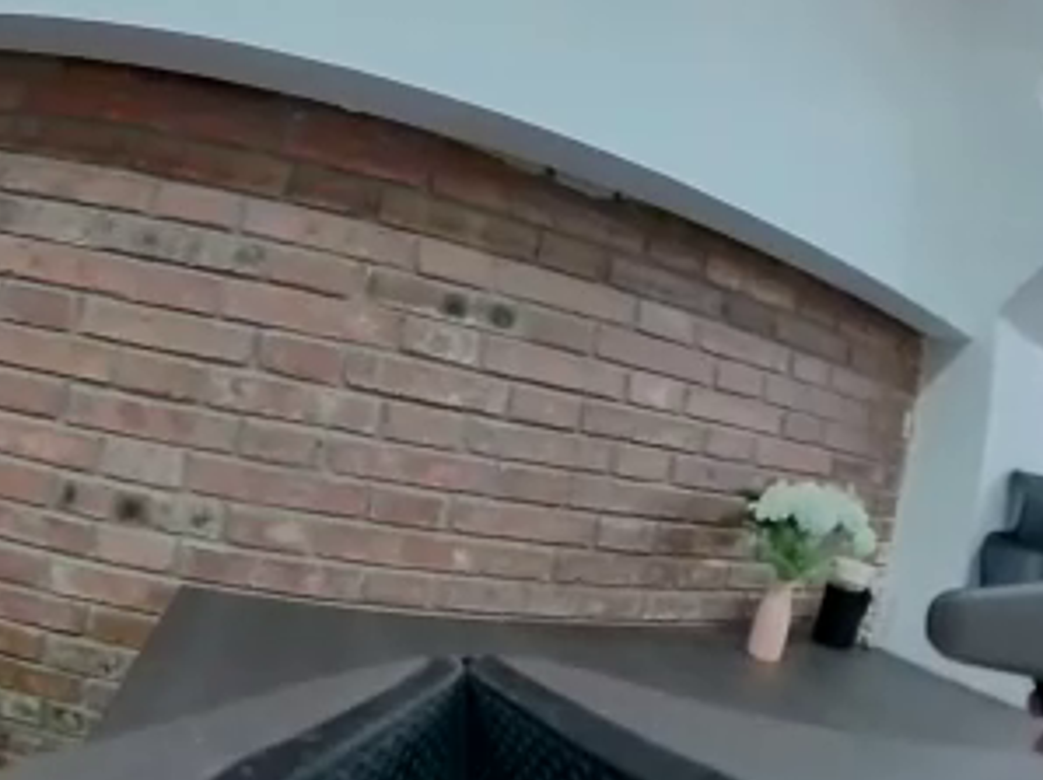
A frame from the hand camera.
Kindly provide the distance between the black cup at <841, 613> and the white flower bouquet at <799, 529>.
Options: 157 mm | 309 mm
309 mm
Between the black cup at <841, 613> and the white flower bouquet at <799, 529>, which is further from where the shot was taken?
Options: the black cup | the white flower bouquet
the black cup
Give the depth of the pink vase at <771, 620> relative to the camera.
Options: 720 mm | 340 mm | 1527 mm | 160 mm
720 mm
